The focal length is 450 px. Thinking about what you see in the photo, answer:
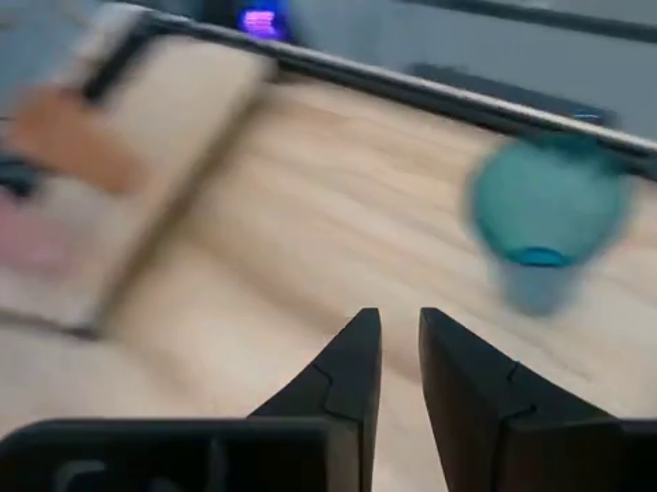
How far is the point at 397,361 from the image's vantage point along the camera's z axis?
39.7 cm

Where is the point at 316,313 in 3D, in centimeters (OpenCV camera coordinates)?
(-1.1, 6.8, 44.8)

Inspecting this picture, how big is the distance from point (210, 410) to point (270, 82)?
16.84 inches

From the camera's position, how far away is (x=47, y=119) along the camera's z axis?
1.555 ft

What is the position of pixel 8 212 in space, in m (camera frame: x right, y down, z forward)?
(-0.324, -0.034, 0.474)

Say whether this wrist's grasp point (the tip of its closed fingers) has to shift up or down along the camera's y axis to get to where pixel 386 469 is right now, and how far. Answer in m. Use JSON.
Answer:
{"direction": "down", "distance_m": 0.167}

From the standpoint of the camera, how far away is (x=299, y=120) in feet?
1.870

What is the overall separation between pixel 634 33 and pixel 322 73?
3.742ft

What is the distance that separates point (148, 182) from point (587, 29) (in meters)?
1.342

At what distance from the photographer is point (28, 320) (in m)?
0.604

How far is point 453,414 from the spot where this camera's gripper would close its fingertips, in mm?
32

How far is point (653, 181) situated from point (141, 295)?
0.555m

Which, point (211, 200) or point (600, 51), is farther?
point (600, 51)

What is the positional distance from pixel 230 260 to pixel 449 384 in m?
0.457

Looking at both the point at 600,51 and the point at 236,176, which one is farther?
the point at 600,51

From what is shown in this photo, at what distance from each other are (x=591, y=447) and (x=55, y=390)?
0.624 m

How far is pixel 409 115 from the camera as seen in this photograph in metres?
0.509

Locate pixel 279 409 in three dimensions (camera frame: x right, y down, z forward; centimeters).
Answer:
(-0.7, 2.2, 6.1)

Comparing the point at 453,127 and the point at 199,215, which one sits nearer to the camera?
the point at 453,127

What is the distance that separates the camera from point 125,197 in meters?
0.569

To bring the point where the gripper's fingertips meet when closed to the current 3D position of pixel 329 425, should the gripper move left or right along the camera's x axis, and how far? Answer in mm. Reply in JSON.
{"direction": "left", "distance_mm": 19}

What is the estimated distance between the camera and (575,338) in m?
0.349

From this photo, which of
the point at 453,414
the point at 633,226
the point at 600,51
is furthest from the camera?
the point at 600,51

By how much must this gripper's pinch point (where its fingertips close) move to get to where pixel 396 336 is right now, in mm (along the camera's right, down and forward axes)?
(44, 65, 299)

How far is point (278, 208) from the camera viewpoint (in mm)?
523

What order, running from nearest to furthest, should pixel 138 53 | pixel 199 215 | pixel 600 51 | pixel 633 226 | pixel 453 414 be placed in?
pixel 453 414, pixel 633 226, pixel 199 215, pixel 138 53, pixel 600 51

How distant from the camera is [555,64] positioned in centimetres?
125.2
